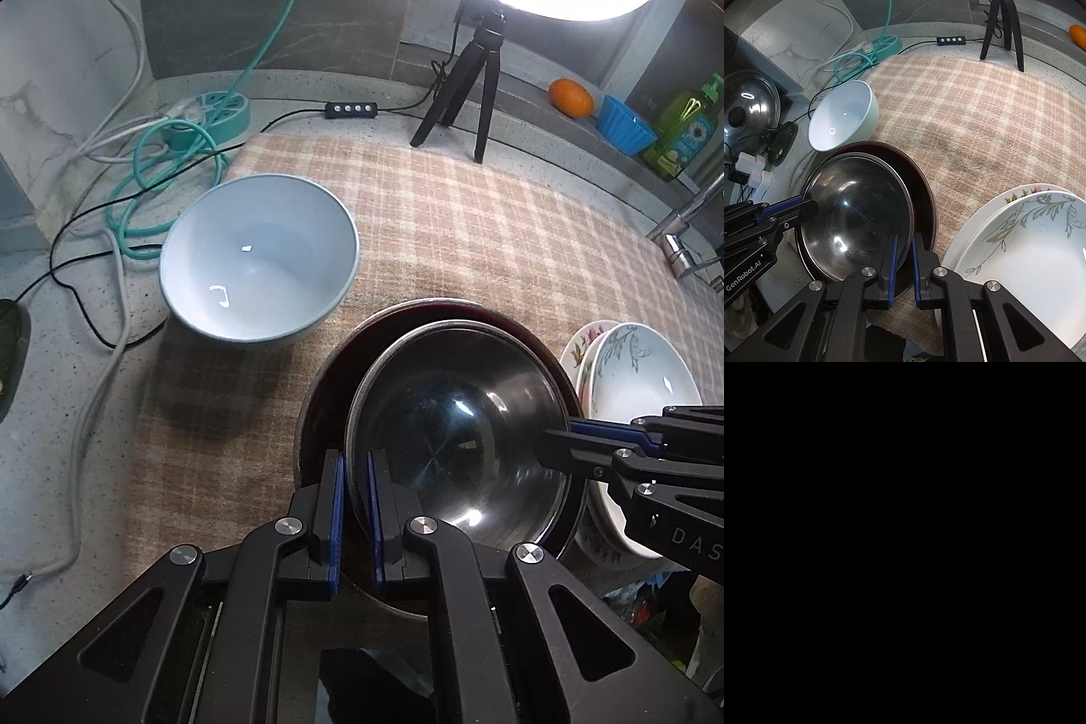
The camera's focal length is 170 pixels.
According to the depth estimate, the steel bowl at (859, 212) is 15.7 centimeters from the camera.
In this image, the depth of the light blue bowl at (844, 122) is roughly 23.0 centimeters.
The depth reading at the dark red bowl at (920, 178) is 12.5 centimeters.
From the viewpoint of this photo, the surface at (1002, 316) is 4.2 centimeters away.
